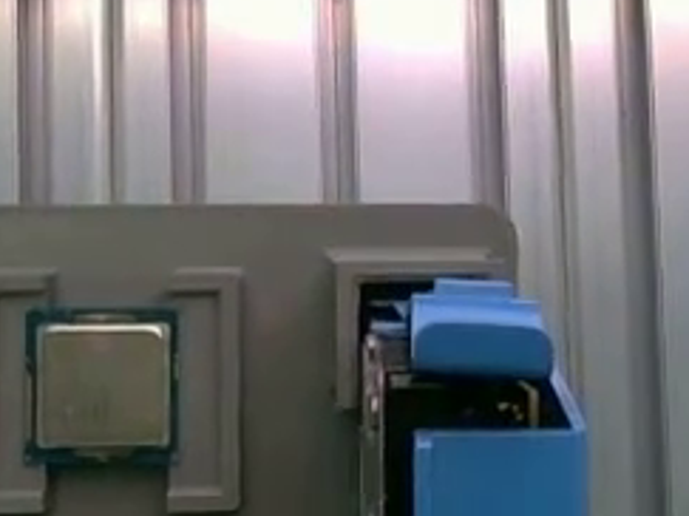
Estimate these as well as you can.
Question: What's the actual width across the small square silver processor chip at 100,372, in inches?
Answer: About 1.3 in.

